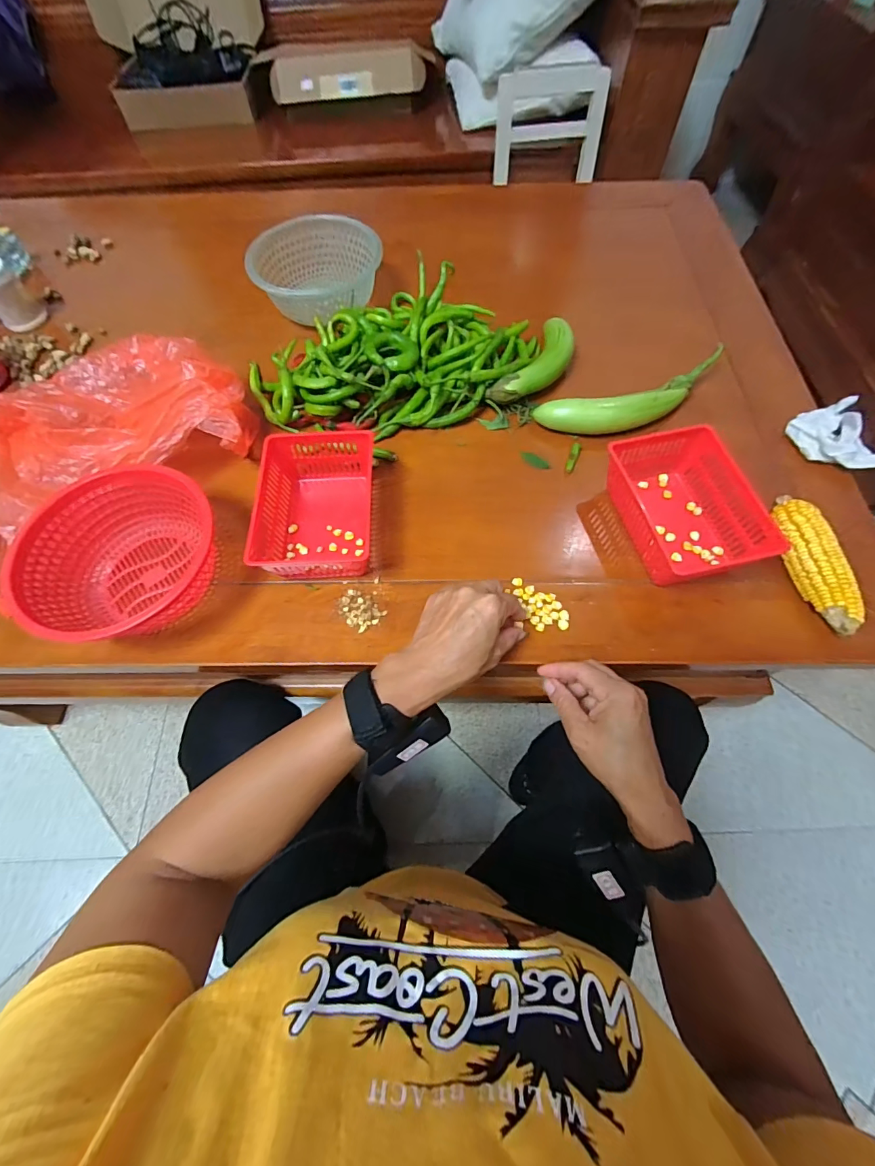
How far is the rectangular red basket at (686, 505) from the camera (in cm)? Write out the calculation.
Edges: (652, 433), (723, 572)
Real size: about 16.0 cm
Size in pixels = sqrt((723 - 652)^2 + (572 - 433)^2) = 156 px
Focal length: about 440 px
Distance = focal length * real size / size in pixels = 440 * 16.0 / 156 = 45.1 cm
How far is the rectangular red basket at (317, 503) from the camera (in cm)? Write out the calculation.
Edges: (308, 433), (308, 577)
Real size: about 15.0 cm
Size in pixels = 577 - 433 = 144 px
Distance = focal length * real size / size in pixels = 440 * 15.0 / 144 = 45.8 cm
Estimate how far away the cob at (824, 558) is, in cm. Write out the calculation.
Edges: (783, 496), (851, 636)
Real size: about 15.4 cm
Size in pixels = sqrt((851 - 783)^2 + (636 - 496)^2) = 156 px
Distance = focal length * real size / size in pixels = 440 * 15.4 / 156 = 43.4 cm
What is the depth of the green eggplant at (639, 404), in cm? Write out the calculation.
Edges: (530, 414), (723, 352)
Real size: about 24.5 cm
Size in pixels = sqrt((723 - 530)^2 + (414 - 352)^2) = 203 px
Distance = focal length * real size / size in pixels = 440 * 24.5 / 203 = 53.1 cm
